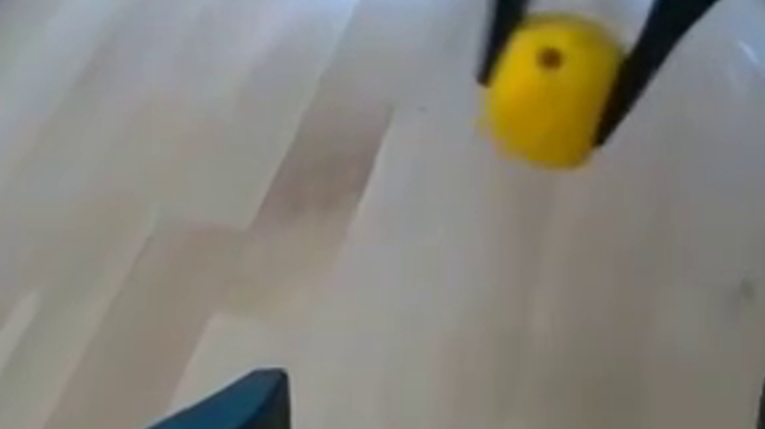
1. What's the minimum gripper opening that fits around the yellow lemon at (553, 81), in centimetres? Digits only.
3.8
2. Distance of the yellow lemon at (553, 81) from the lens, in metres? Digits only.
0.281
